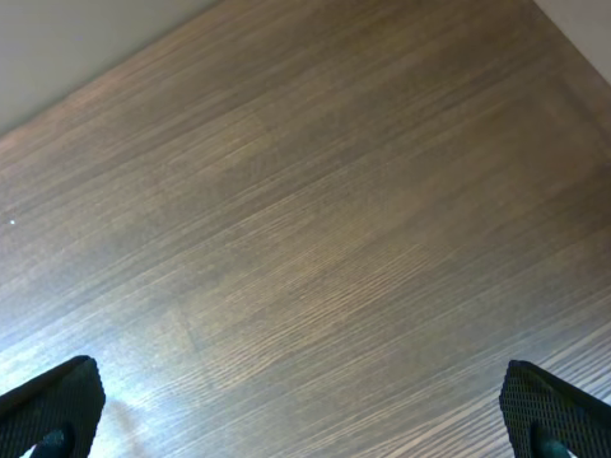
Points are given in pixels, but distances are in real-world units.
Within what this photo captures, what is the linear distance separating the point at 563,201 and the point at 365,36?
26.5 centimetres

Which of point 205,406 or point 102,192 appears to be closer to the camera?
point 205,406

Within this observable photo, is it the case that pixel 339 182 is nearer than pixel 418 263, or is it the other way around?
pixel 418 263

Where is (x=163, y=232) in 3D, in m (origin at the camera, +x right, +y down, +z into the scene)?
(-0.150, 0.003, 0.437)

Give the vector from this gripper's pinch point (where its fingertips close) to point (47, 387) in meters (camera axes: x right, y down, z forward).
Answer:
(-0.047, -0.005, -0.019)

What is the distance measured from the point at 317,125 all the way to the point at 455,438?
32.7 centimetres

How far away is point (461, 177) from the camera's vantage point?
40.8 centimetres

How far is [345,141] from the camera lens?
43.1cm

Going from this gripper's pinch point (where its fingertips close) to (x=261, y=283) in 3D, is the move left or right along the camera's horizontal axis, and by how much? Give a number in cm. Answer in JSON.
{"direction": "left", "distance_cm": 4.3}

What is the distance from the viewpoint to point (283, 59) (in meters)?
0.46

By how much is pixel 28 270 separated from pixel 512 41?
0.57m

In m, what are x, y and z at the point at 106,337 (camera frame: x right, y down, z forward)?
(-0.204, 0.112, 0.421)

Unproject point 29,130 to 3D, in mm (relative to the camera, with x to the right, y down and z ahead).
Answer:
(-326, -117, 482)

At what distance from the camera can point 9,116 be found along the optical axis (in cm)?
47.3

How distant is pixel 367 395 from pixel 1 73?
489mm

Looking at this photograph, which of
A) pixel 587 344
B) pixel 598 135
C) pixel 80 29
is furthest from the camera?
pixel 80 29

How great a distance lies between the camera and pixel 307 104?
445mm

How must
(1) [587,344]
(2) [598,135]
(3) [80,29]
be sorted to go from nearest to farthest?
(1) [587,344]
(2) [598,135]
(3) [80,29]

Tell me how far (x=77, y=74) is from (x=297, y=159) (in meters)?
0.28

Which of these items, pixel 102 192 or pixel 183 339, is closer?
pixel 183 339

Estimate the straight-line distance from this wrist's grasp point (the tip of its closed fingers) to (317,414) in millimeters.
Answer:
317

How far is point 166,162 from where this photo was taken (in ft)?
1.49

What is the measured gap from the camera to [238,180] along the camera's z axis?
0.44 metres

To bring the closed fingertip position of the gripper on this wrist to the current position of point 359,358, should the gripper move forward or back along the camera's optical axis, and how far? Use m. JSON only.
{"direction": "forward", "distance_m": 0.291}

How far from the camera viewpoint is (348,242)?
1.343 ft

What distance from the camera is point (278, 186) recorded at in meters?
0.43

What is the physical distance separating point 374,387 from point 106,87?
0.44 meters
